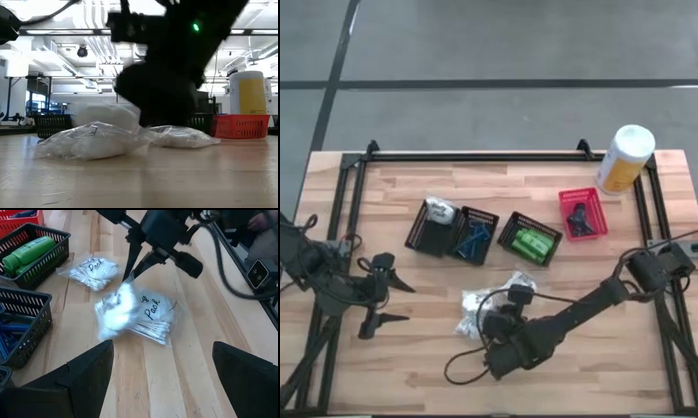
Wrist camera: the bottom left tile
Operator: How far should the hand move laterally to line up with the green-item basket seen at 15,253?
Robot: left by 24.9 centimetres
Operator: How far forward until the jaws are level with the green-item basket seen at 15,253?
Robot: 25.6 centimetres
